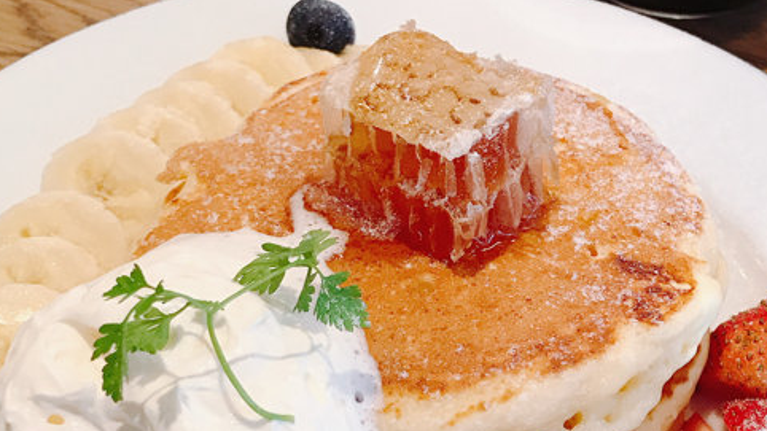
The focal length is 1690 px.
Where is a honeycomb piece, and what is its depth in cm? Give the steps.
Pixel: (438, 145)
Edges: (322, 93), (545, 193)
Size in pixels = sqrt((545 - 322)**2 + (193 - 93)**2) = 244 px
Physical size ~ 4.9 cm
Depth = focal length * physical size / size in pixels = 1690 * 4.9 / 244 = 33.9 cm
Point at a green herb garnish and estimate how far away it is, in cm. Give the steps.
Pixel: (252, 279)
Edges: (96, 342), (347, 275)
Size in pixels = sqrt((347 - 96)**2 + (342 - 275)**2) = 260 px
Physical size ~ 4.8 cm
Depth = focal length * physical size / size in pixels = 1690 * 4.8 / 260 = 31.2 cm
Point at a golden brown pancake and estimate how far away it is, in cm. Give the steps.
Pixel: (503, 315)
Edges: (179, 153), (680, 406)
Size in pixels = sqrt((680 - 179)**2 + (406 - 153)**2) = 561 px
Physical size ~ 11.4 cm
Depth = focal length * physical size / size in pixels = 1690 * 11.4 / 561 = 34.3 cm
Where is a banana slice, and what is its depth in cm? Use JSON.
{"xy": [29, 267], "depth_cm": 36.8}
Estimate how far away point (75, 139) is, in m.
0.402
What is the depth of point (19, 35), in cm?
46.3
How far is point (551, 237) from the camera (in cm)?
35.3
